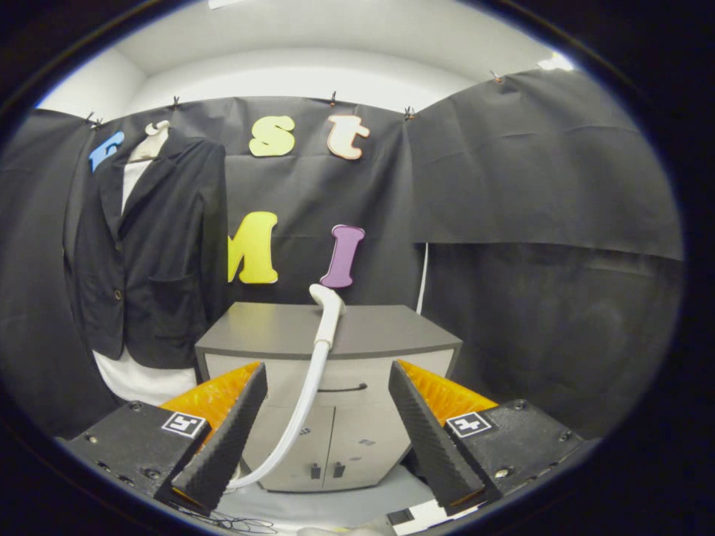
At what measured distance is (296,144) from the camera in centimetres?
92.3

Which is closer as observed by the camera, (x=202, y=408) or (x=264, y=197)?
(x=202, y=408)

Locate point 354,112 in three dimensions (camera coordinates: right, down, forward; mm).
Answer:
(14, -912, 979)

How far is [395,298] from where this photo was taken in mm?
1125

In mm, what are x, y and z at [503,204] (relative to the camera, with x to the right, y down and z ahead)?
(454, -222, 609)

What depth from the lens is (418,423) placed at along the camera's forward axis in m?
0.083

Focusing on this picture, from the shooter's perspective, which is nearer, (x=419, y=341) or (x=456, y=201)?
(x=419, y=341)

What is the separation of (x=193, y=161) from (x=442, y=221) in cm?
88.4

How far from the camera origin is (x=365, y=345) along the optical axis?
18.04 inches

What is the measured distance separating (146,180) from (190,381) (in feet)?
1.849

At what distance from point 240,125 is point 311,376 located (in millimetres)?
1192

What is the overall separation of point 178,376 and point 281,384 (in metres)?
0.271

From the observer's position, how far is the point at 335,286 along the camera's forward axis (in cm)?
105.0

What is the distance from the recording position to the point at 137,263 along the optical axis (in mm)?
374

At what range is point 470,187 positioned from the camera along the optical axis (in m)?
0.736

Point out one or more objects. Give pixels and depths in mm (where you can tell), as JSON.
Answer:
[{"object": "dark jacket", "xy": [150, 253], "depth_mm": 391}, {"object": "thin white cable", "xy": [423, 280]}, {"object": "grey cabinet", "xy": [333, 439], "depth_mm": 460}]

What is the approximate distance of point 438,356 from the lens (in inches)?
18.61

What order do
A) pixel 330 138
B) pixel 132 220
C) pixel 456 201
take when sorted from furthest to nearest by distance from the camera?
pixel 330 138 → pixel 456 201 → pixel 132 220
